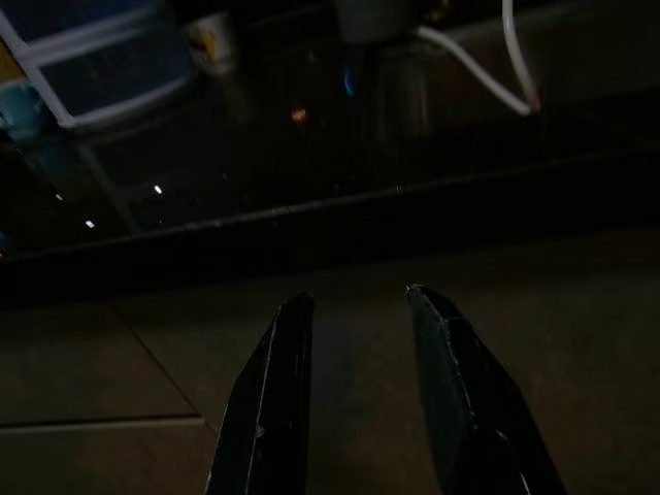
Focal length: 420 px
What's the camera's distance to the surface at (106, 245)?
Looks like 23.1 cm.

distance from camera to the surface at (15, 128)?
I'd estimate 67.2 cm.

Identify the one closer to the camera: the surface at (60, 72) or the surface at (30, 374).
The nearer one is the surface at (30, 374).

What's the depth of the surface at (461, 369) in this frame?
It's roughly 7.6 cm from the lens.

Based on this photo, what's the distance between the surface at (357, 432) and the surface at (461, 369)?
That's roughly 30.8 cm.

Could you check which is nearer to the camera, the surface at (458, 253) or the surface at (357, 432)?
The closer one is the surface at (458, 253).

